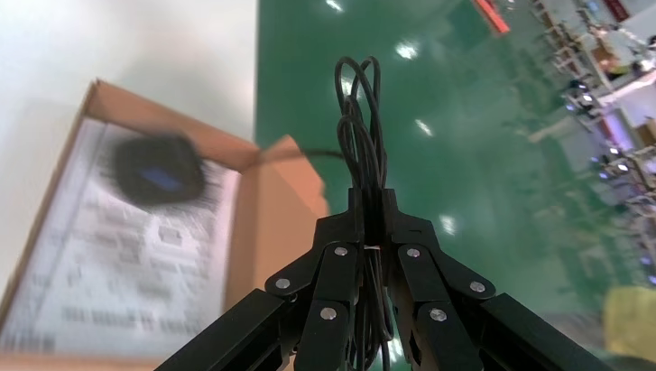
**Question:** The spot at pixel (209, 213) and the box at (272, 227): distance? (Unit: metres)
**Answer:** Approximately 0.068 m

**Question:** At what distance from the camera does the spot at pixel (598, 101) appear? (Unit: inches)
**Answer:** Approximately 203.8 in

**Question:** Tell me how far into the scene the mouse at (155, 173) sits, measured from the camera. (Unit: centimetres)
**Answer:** Approximately 41.2 cm

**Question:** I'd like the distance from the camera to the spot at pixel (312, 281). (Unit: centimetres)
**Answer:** Approximately 10.3 cm

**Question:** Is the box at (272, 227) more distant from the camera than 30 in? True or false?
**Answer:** False

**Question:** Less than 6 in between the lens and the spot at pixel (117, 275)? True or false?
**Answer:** False

